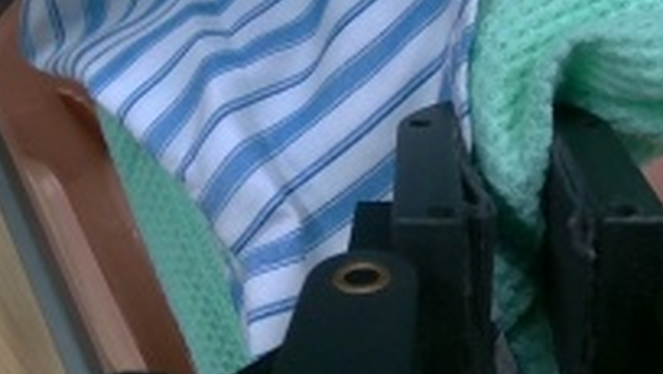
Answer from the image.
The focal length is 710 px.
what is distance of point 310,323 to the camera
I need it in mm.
Estimated at 63 millimeters.
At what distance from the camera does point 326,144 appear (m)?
0.109 meters.
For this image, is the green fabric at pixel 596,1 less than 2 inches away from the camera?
no
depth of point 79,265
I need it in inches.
Around 8.5 inches.
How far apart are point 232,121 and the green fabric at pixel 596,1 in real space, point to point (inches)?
My estimate is 2.2 inches.
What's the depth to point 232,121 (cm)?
About 11.0 centimeters from the camera.
